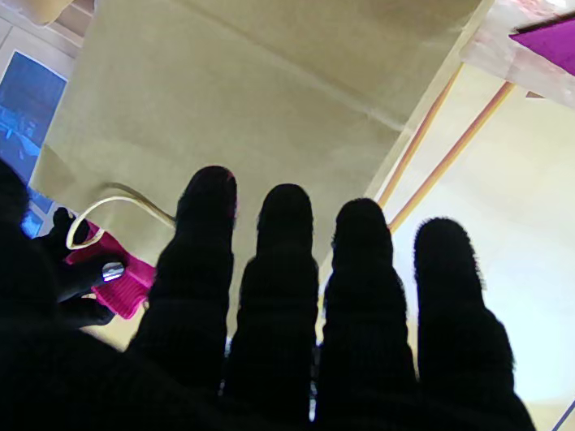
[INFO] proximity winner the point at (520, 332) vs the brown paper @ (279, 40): brown paper @ (279, 40)
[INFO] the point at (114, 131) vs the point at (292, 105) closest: point at (292, 105)
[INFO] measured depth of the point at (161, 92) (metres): 0.260
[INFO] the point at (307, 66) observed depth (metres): 0.235
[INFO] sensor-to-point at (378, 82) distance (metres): 0.226
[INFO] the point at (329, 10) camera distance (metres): 0.230
